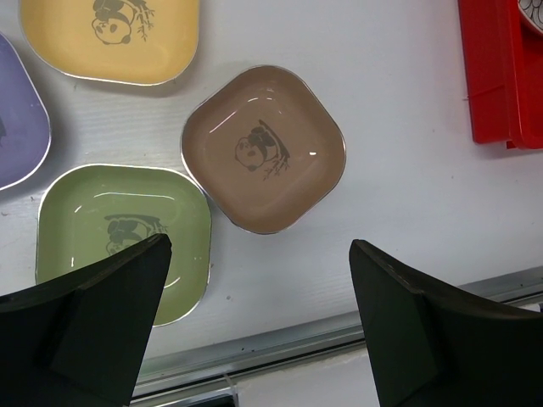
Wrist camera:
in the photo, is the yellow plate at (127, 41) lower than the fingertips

Nope.

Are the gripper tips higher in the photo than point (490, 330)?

Yep.

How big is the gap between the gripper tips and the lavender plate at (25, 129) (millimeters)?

It measures 273 millimeters.

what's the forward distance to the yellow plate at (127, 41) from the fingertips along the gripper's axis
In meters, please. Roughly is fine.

About 0.24 meters along the axis.

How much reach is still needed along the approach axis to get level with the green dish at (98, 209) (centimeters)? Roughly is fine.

11 centimeters in the pointing direction.

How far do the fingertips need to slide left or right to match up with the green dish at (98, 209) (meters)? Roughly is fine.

Estimate: 0.16 meters left.

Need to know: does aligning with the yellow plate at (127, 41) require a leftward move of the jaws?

yep

